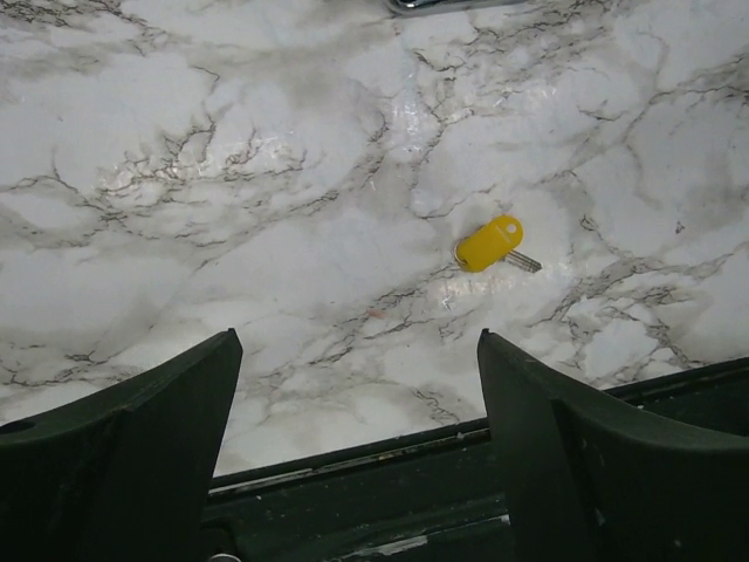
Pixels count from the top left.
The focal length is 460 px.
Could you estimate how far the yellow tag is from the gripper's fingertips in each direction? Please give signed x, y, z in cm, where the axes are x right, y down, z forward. (8.0, -4.9, 13.2)
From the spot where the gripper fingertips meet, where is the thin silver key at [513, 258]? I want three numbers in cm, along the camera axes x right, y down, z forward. (9.7, -3.8, 15.7)
